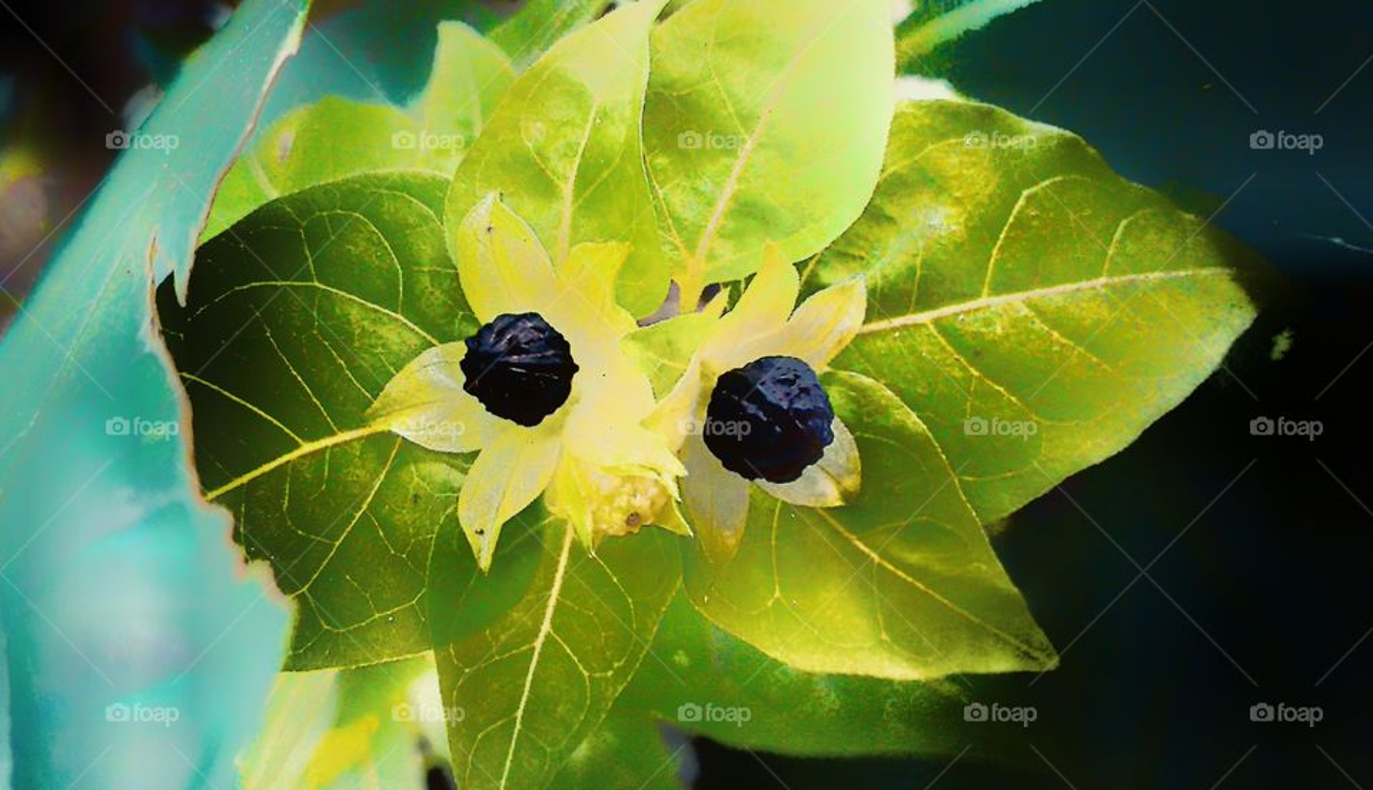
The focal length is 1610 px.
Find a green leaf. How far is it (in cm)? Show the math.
Location: (313, 398)
Edges: (309, 192), (352, 664)
Size in the image = √((352 − 309)² + (664 − 192)²) = 474 px
Actual size ≈ 3.0 cm
Depth = focal length × actual size ÷ size in the image = 1610 × 3.0 ÷ 474 = 10.2 cm
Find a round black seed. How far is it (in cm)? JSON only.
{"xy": [768, 420], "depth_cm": 9.5}
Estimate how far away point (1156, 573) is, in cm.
10.4
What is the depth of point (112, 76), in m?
0.11
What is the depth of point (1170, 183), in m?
0.11
